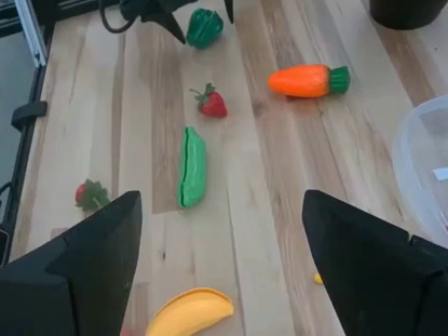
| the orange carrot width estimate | 1.4 inches |
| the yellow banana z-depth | 12.5 inches |
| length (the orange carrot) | 3.6 inches |
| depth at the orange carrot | 15.9 inches |
